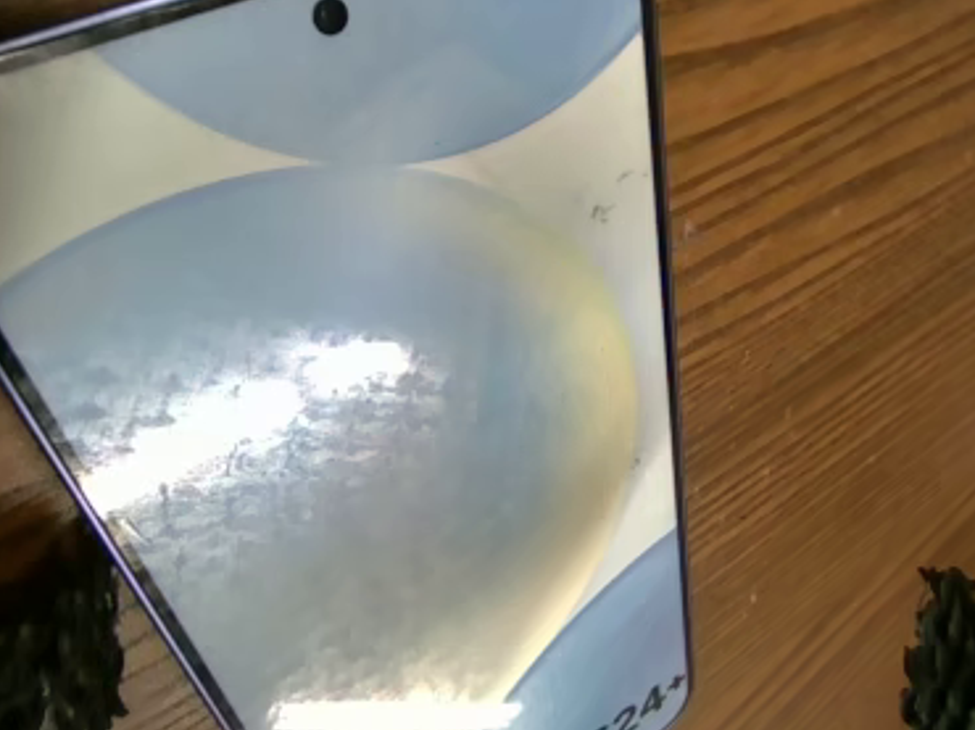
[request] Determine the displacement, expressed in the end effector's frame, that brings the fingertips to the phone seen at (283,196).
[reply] 0.022 m left / 0.046 m up / 0.010 m forward
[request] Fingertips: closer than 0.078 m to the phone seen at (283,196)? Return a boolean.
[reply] true
